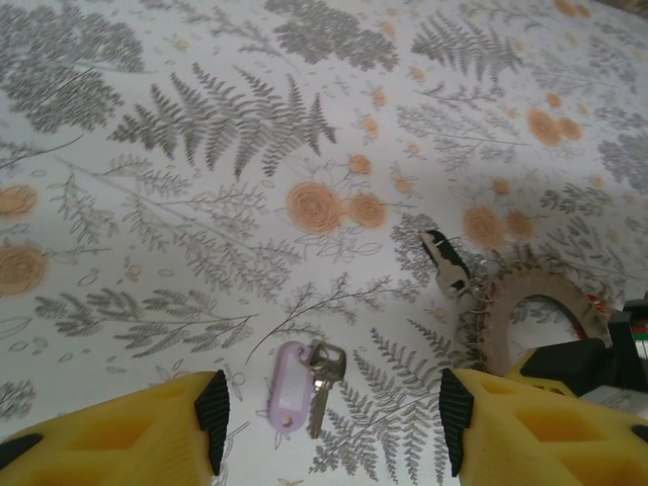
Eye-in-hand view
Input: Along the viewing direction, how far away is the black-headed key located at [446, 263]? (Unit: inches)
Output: Estimated at 11.7 inches.
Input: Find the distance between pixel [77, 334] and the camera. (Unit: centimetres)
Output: About 20.0 centimetres from the camera.
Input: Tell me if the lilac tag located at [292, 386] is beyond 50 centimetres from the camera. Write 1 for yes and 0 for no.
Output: 0
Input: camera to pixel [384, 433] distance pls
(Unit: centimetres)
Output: It's about 23.4 centimetres away.
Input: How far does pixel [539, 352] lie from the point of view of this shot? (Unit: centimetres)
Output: 23.5 centimetres.
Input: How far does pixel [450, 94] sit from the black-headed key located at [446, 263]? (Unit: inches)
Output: They're about 7.2 inches apart.
